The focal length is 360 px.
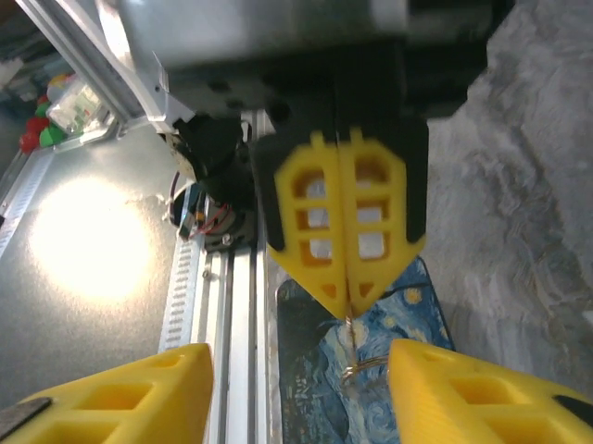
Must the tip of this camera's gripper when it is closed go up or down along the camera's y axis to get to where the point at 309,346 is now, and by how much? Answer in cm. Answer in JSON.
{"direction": "down", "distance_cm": 6.1}

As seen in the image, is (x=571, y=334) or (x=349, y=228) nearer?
(x=349, y=228)

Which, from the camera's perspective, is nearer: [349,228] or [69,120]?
[349,228]

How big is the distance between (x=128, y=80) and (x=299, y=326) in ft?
0.95

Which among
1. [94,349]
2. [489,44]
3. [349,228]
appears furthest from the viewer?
[489,44]

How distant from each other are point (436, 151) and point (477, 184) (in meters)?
0.07

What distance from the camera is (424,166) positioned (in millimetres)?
105

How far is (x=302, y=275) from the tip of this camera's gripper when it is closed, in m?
0.03

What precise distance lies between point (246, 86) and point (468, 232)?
0.34 m

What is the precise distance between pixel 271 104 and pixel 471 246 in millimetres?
324

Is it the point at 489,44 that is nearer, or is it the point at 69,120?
the point at 489,44

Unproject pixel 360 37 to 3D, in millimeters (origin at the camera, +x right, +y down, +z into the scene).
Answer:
(17, -49, 95)

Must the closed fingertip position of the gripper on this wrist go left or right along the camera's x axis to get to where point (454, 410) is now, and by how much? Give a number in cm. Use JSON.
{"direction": "right", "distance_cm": 2.5}

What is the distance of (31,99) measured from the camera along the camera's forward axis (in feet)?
3.38

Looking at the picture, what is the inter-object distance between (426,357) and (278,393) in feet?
0.96

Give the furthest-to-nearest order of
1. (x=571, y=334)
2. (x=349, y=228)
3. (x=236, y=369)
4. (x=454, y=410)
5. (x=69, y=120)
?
(x=69, y=120) > (x=236, y=369) > (x=571, y=334) > (x=349, y=228) > (x=454, y=410)

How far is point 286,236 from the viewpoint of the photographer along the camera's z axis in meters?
0.12

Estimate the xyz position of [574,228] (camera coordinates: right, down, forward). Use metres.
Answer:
(0.269, 0.005, 0.349)

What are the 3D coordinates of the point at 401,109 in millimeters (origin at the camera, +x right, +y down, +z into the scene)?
(29, -32, 101)

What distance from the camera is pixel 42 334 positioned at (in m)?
0.47

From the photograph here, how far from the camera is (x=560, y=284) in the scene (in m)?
0.32

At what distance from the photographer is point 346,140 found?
0.343ft

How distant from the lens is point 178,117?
14.89 inches

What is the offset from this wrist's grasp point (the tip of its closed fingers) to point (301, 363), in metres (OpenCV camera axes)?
(0.002, 0.072, 0.179)

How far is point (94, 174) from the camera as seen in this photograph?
668 millimetres

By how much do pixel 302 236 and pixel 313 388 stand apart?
0.18m

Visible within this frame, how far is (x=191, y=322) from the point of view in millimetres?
414
